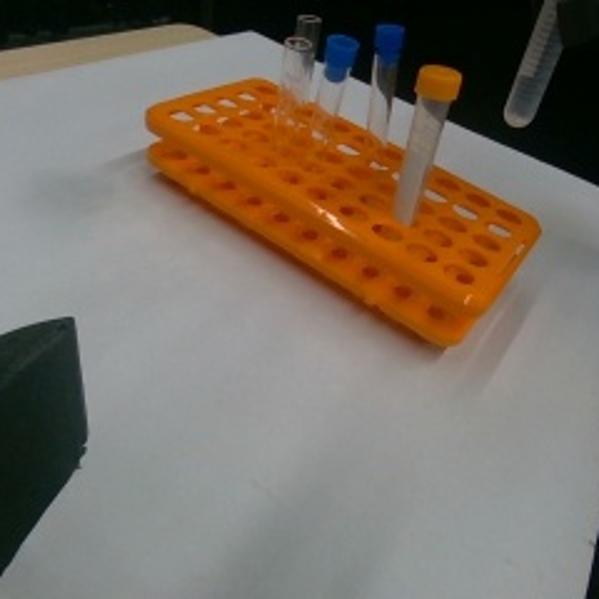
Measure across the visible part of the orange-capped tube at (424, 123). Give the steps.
Real size ≈ 8.0 cm
Edges: (394, 215), (443, 68)
Apparent size = √((443 - 394)² + (215 - 68)²) = 155 px
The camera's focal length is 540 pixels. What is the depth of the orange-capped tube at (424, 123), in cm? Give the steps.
Distance = focal length · real size / apparent size = 540 · 8.0 / 155 = 27.9 cm
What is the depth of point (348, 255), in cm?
31.9
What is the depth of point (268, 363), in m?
0.27
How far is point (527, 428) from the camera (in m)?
0.28
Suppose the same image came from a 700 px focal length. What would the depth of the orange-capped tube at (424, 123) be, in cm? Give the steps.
Distance = focal length · real size / apparent size = 700 · 8.0 / 155 = 36.1 cm
